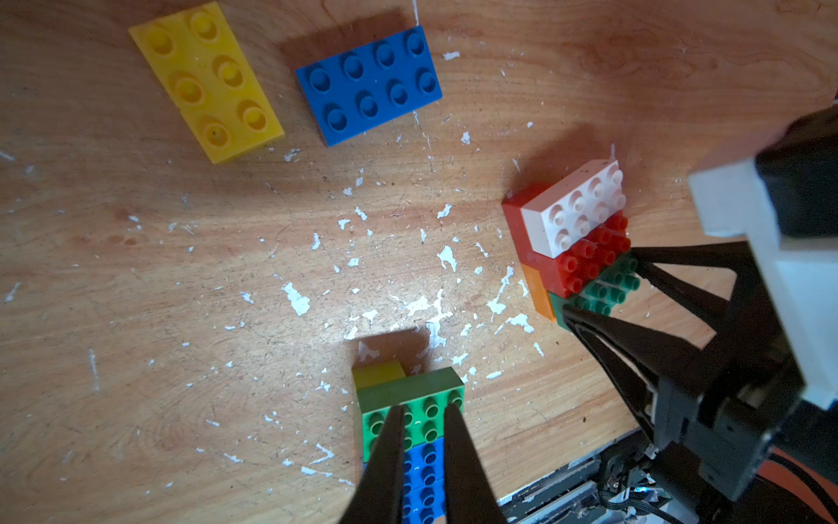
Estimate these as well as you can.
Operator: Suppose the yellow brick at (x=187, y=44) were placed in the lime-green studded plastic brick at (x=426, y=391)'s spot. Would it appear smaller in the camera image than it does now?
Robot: yes
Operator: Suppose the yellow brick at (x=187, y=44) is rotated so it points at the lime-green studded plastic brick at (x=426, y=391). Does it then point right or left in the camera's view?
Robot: right
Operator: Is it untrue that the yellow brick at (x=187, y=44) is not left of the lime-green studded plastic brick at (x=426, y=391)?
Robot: yes
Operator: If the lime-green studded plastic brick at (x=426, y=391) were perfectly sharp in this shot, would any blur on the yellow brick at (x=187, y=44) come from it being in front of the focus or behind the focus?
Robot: in front of the focus
